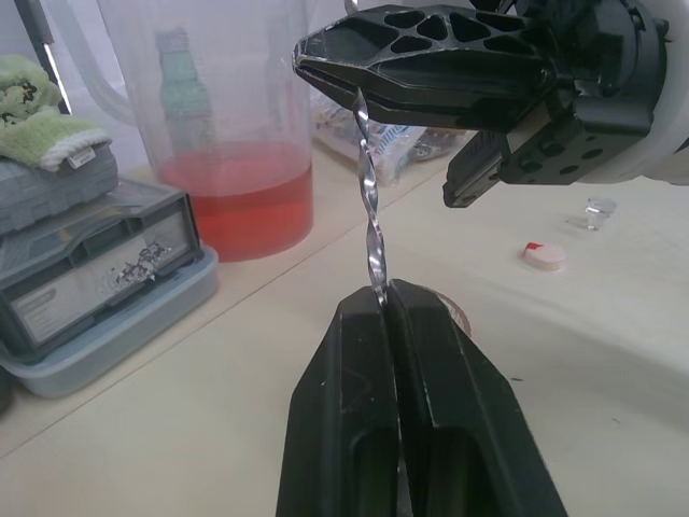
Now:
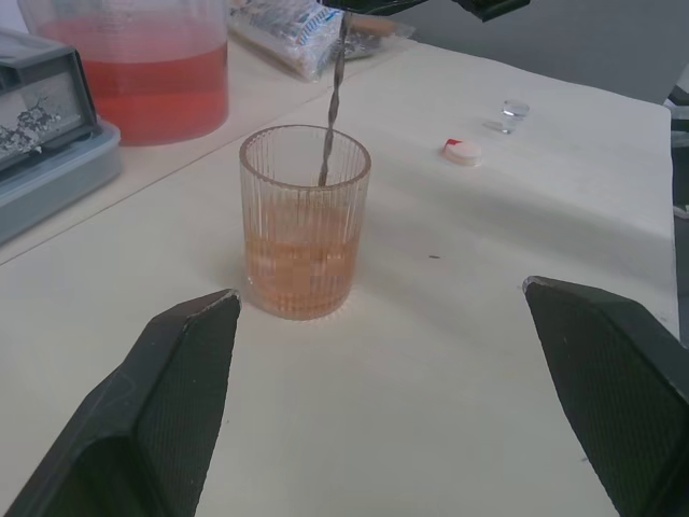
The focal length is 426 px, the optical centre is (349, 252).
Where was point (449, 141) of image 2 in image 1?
[529, 245]
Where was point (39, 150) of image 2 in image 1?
[153, 278]
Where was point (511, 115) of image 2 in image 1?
[597, 212]
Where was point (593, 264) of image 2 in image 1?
out of view
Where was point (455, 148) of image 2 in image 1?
[536, 252]
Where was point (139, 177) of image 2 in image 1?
[233, 292]
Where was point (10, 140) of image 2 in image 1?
[131, 273]
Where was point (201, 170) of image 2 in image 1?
[287, 284]
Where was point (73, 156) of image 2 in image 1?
[179, 281]
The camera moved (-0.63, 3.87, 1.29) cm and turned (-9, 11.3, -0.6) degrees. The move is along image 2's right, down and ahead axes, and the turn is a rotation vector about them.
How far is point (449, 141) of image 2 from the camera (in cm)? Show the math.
In image 1: (529, 245)
Lens distortion: small
Corrected for the turn = (529, 245) rotated by (9, -11.3, 0.6) degrees = (439, 181)
Parallax in y = 181 - 141 = 40 px
Pixels from centre = 181 - 252 = -71 px
Depth = (focal length × move down - pixels from centre × move ahead) / parallax = (426 × 3.87 - (-71) × 1.29) / 40 = (1648.62 - (-91.59)) / 40 = 1740.21 / 40 = 43.5 cm
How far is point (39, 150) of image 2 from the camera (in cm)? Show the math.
In image 1: (153, 278)
Lens distortion: too large to triangulate
Estimated depth ≈ 28.9 cm
